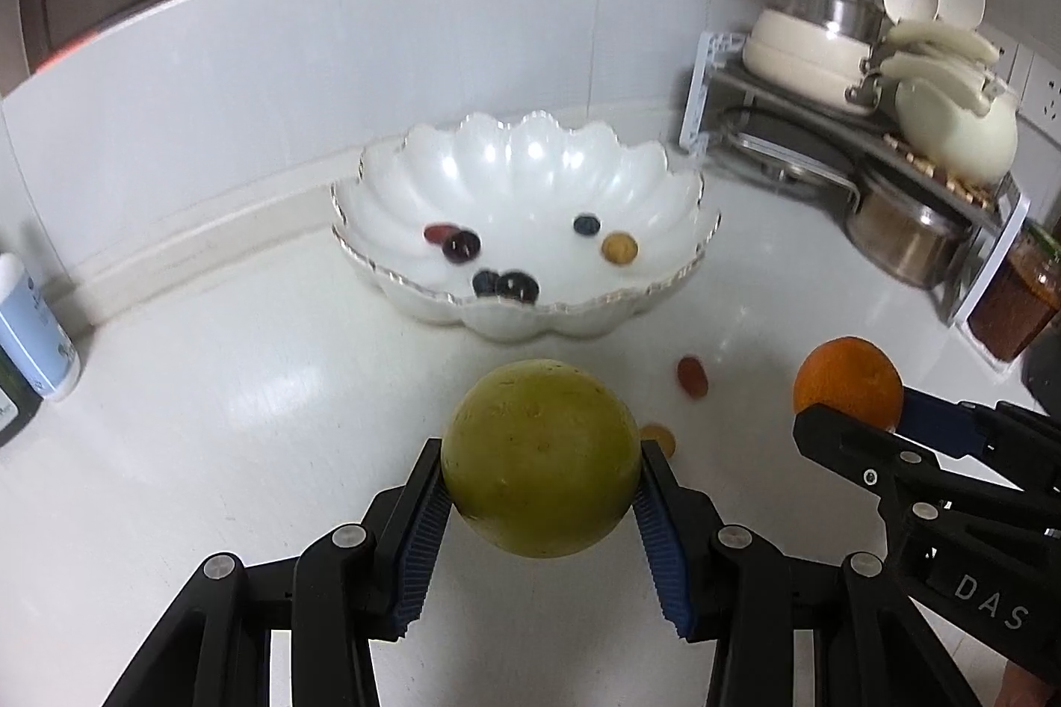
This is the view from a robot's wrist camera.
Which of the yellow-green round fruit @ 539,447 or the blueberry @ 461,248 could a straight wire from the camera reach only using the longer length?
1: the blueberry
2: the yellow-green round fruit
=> 1: the blueberry
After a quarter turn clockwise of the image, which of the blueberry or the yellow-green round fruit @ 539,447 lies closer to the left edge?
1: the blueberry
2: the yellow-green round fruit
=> 2: the yellow-green round fruit
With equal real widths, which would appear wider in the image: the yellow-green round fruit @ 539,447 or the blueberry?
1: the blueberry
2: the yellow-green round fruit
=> 2: the yellow-green round fruit
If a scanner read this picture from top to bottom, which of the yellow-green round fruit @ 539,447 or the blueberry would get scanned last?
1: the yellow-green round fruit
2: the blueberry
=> 1: the yellow-green round fruit
